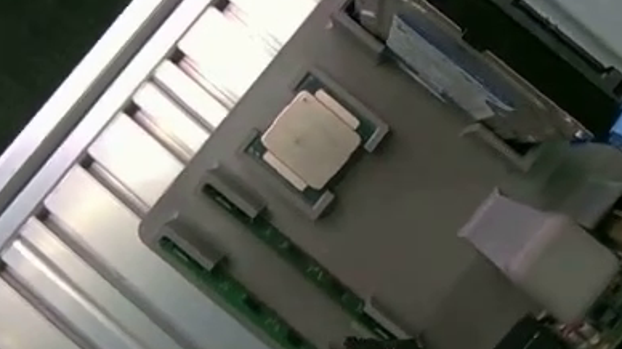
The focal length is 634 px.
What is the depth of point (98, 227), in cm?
36.1
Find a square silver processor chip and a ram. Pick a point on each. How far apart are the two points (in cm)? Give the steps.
Square silver processor chip: at (309, 138), depth ≈ 33.8 cm
Ram: at (297, 256), depth ≈ 33.9 cm
Offset in the image plane ≈ 6.4 cm
Depth offset = 33.9 - 33.8 = 0.1 cm
Total distance = √(offset in the image plane² + depth offset²) = √(6.4² + 0.1²) = 6.4 cm
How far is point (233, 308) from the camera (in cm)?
35.0
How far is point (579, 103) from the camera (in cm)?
20.2
